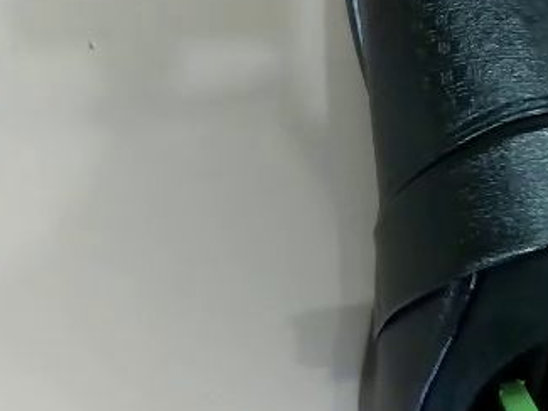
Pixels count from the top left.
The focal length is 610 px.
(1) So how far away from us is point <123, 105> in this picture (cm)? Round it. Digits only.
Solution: 17
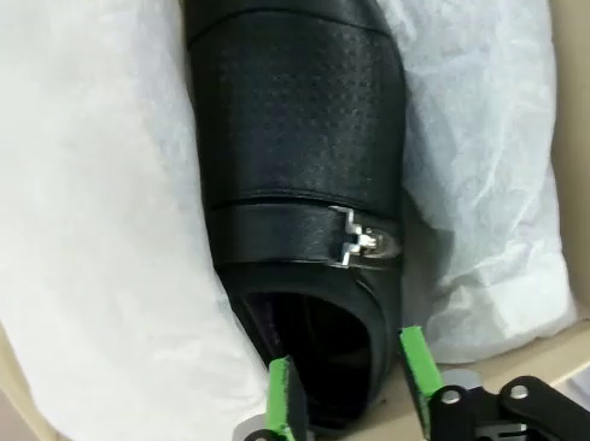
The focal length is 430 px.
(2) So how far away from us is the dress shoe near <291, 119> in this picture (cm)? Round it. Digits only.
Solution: 16
